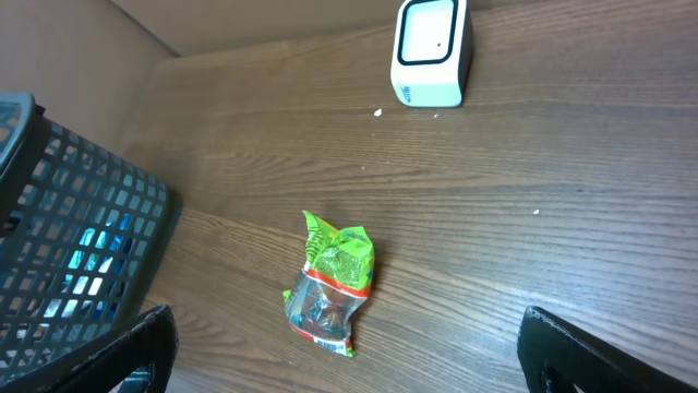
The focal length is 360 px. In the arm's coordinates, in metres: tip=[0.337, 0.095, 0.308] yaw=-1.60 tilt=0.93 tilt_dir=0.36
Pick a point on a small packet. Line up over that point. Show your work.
Small packet: at (331, 290)
Where the gripper would land: (491, 340)
Offset right in the image ~ -0.165 m
Offset up in the image ~ 0.055 m
Image right, in the arm's axes = (cos(yaw), sin(yaw)) = (cos(-1.60), sin(-1.60)) = (-0.029, -1.000)
Image up, in the arm's axes = (-sin(yaw), cos(yaw)) = (1.000, -0.029)
Move = offset right * image right + offset up * image up = -0.165 * (-0.029, -1.000) + 0.055 * (1.000, -0.029) = (0.060, 0.163) m
New position = tip + move = (0.337, 0.095) + (0.060, 0.163) = (0.397, 0.258) m
Length of the move = sqrt(0.060**2 + 0.163**2) = 0.174 m
Lined up to begin with (within 0.02 m)? 0.174 >= 0.02, so no
